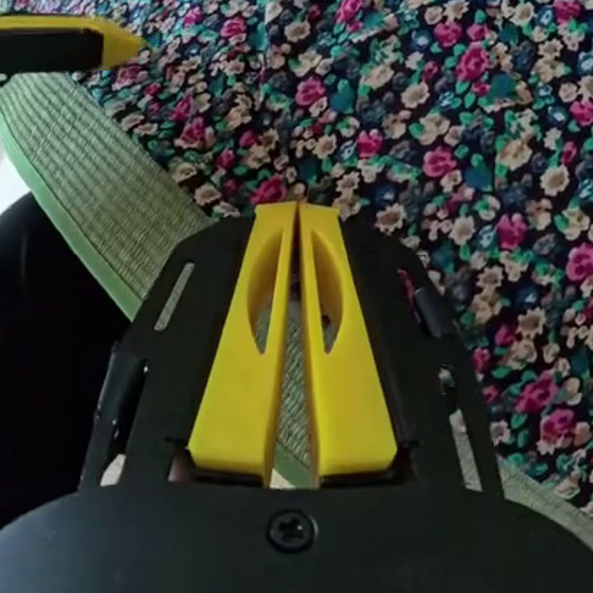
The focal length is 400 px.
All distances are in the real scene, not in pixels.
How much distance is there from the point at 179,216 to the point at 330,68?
133 mm

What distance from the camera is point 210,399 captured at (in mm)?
72

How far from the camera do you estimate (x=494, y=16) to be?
171 millimetres

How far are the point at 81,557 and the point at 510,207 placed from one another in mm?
205

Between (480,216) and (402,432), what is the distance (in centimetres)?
15.2

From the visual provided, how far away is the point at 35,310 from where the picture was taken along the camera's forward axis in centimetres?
30.4

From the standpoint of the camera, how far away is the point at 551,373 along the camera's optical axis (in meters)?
0.18

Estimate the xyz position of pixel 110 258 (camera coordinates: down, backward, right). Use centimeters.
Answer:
(-2.4, -27.1, -13.3)

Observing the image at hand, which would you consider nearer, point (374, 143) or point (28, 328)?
point (374, 143)

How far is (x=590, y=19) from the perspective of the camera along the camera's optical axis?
142 mm

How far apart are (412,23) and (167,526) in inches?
9.72

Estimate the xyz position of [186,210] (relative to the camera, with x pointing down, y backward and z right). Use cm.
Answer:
(-5.3, -24.9, -7.1)

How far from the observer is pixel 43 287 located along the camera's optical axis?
0.30 metres

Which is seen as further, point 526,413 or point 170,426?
point 526,413

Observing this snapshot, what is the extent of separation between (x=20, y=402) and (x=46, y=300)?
91 millimetres

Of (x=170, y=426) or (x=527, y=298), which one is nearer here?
(x=170, y=426)

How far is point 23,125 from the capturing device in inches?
11.89

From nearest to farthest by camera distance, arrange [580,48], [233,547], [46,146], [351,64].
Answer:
1. [233,547]
2. [580,48]
3. [351,64]
4. [46,146]

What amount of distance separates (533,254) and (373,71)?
5.25 inches

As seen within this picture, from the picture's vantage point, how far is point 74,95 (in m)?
0.28

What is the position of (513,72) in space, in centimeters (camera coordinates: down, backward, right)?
(-11.3, -17.3, 11.6)

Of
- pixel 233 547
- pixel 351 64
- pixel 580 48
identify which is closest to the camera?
pixel 233 547

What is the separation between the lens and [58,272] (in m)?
0.31
